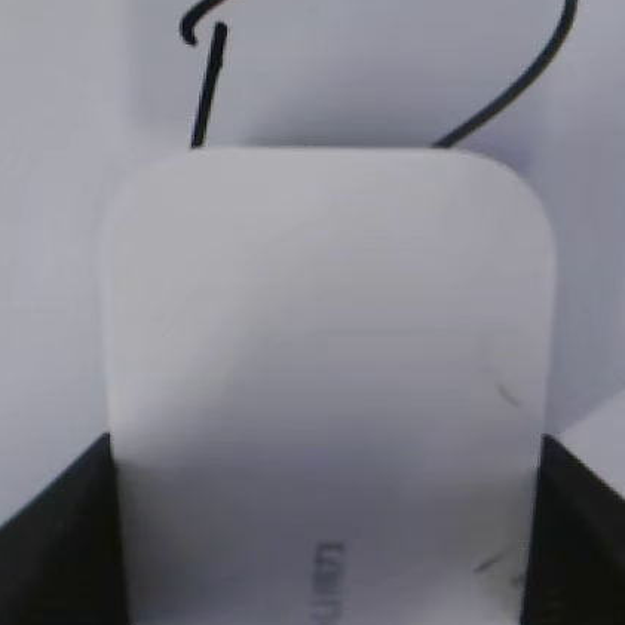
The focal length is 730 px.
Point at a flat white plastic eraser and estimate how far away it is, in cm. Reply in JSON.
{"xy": [325, 423], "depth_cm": 10.4}
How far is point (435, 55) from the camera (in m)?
0.12
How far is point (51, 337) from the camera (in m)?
0.14
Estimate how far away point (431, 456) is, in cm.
10.5
